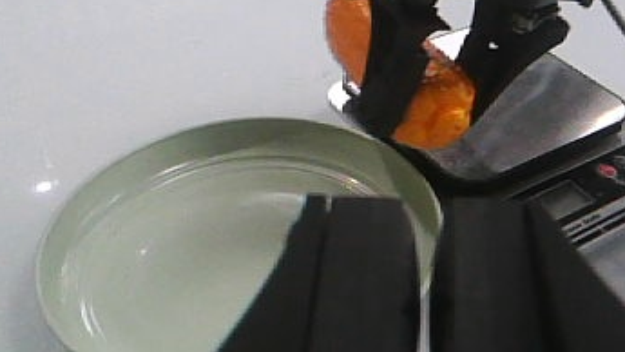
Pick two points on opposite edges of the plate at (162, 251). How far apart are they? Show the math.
True size: about 19.2 cm
Edge pixels: (46, 318), (407, 163)
Size in the image = sqrt((407 - 46)^2 + (318 - 163)^2) = 393 px
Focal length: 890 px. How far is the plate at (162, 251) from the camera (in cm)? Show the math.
Depth = focal length * true size / size in the image = 890 * 19.2 / 393 = 43.5 cm
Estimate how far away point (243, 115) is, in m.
0.58
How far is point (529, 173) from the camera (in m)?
0.49
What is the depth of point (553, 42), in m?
0.43
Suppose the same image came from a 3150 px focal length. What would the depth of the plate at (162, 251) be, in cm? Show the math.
Depth = focal length * true size / size in the image = 3150 * 19.2 / 393 = 153.9 cm
